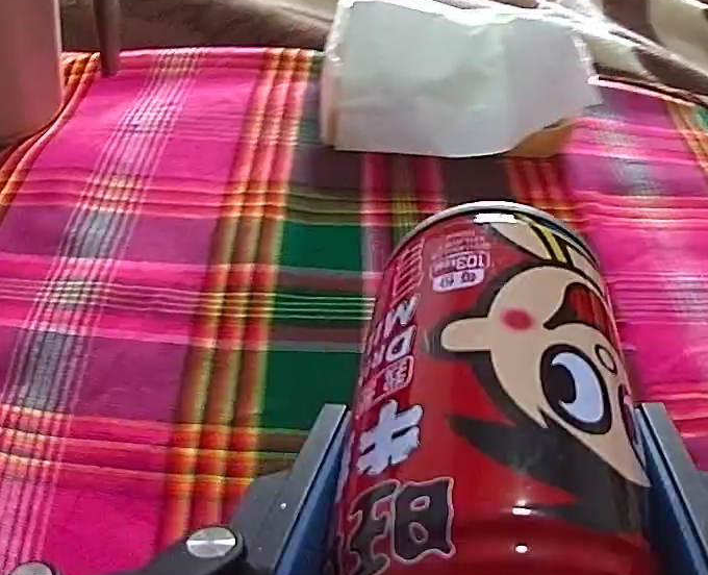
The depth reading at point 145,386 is twenty-two centimetres.
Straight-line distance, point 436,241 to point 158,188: twenty-one centimetres.
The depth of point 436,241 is twelve centimetres.
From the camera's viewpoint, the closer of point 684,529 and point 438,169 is point 684,529.
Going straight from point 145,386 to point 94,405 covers two centimetres.
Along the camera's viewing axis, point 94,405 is twenty-two centimetres out.
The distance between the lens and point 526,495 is eight centimetres.
